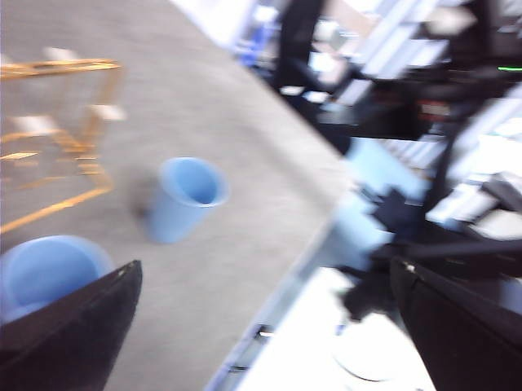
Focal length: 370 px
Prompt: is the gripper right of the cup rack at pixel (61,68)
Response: Yes

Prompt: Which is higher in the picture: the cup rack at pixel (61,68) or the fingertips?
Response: In the picture, the cup rack at pixel (61,68) appears higher than the fingertips.

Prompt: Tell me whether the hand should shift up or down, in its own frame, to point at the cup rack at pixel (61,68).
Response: Move the gripper up.

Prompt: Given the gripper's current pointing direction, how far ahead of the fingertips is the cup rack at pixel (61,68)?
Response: About 286 mm, forward only.

